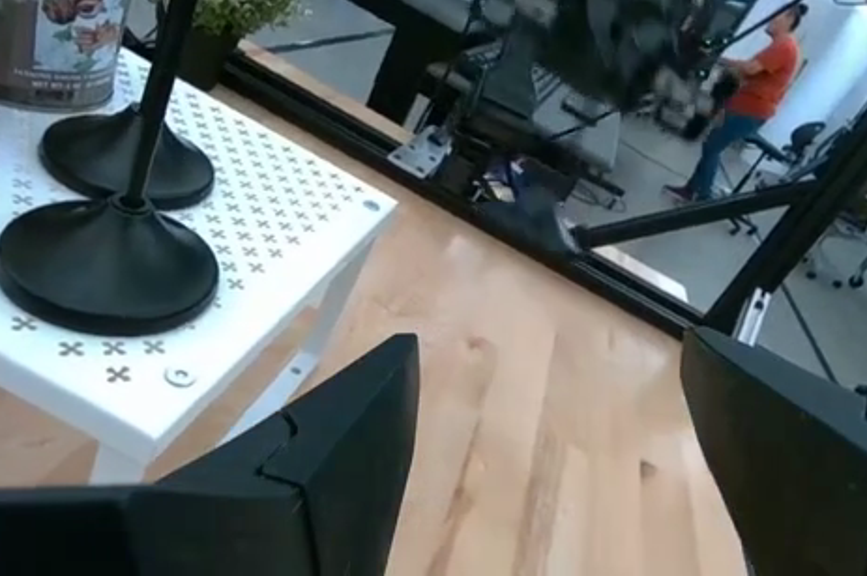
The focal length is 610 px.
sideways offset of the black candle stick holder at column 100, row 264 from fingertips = 136 millimetres to the left
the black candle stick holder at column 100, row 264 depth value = 194 millimetres
